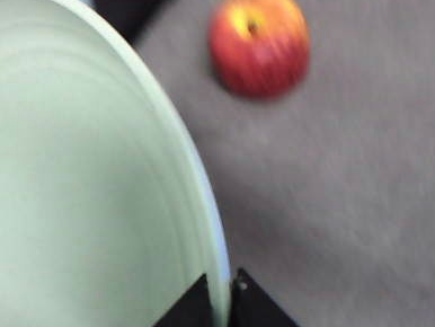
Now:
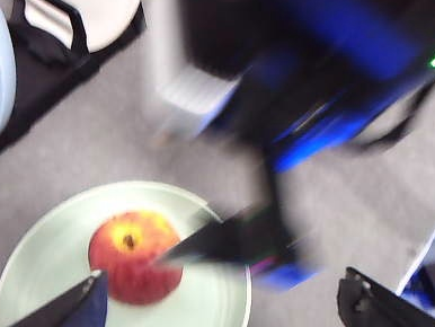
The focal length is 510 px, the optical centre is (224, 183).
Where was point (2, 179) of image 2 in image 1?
hidden
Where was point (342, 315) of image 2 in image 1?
on the gripper
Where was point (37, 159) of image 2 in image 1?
hidden
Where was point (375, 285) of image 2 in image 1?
on the gripper
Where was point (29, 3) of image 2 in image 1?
out of view
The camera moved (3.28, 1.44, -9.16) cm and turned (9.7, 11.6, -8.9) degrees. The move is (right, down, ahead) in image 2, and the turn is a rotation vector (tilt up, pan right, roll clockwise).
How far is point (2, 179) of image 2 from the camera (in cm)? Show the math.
In image 1: hidden, so can't triangulate
Depth ≈ 49.2 cm
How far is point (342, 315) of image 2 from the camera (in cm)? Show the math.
In image 1: it moves with the camera, so can't triangulate
Depth ≈ 13.2 cm
